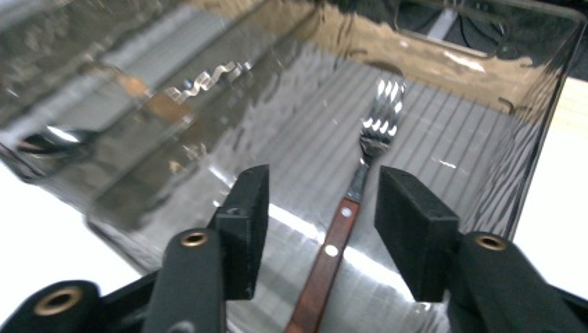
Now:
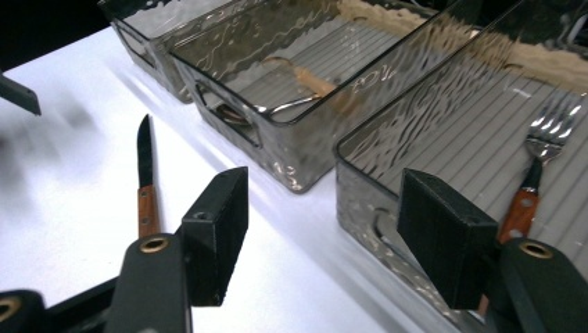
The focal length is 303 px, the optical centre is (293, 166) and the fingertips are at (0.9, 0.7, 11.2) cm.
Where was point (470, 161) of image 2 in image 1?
[307, 167]
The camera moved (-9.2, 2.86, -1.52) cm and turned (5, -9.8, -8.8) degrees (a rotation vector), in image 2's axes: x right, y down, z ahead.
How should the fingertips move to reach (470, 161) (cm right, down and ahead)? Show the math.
Same point in image 1: (307, 167)
Lens distortion: small
With the camera's turn undone = (307, 167) rotated by (-5, 9.8, 8.8) degrees = (357, 200)
Parallax in x = 357 − 470 = -113 px
Pixels from centre = 357 − 293 = 64 px
Depth = (focal length × move right − pixels from centre × move ahead) ÷ parallax = (303 × (-9.2) − 64 × (-1.52)) ÷ (-113) = (-2787.6 − (-97.28)) ÷ (-113) = -2690.32 ÷ (-113) = 23.8 cm
Right of the camera ≈ 14.1 cm
Down from the camera ≈ -0.4 cm
Offset = (right, down, depth) − fingertips = (14.1, -0.4, 23.8) − (0.9, 0.7, 11.2) = (13.2, -1.1, 12.6) cm
If I closed now, would that point be between the fingertips? no
